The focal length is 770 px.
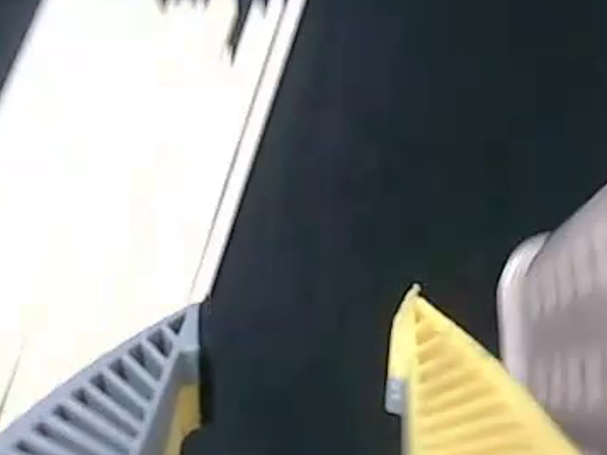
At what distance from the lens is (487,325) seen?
266 millimetres

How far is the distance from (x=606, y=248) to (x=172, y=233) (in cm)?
14.7

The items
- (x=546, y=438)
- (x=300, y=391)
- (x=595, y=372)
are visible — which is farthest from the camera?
(x=300, y=391)

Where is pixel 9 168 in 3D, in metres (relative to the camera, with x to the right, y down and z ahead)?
(-0.110, -0.022, 0.282)

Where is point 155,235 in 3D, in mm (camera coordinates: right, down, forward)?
(-53, 3, 275)

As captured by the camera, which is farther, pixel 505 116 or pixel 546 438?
pixel 505 116

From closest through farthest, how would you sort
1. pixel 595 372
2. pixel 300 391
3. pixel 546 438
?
pixel 546 438 → pixel 595 372 → pixel 300 391

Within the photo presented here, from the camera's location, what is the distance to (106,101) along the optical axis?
0.287 m

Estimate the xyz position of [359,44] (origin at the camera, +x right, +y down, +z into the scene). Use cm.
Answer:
(2.1, -6.9, 29.2)

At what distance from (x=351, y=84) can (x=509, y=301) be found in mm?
96

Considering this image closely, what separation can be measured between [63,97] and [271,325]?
4.63 inches

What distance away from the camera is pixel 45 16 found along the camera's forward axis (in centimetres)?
29.8

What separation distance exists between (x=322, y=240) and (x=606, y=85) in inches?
4.60

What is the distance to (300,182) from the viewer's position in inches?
10.99

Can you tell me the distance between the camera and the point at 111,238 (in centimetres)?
27.5

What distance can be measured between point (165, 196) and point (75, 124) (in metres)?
0.046

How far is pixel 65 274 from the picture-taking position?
272 millimetres

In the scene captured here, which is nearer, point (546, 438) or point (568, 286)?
point (546, 438)

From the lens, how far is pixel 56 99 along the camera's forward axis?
0.288 m

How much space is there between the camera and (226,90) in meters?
0.287

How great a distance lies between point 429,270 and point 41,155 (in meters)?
0.147

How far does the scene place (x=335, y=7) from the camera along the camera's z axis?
297 mm

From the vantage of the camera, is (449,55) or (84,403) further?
(449,55)
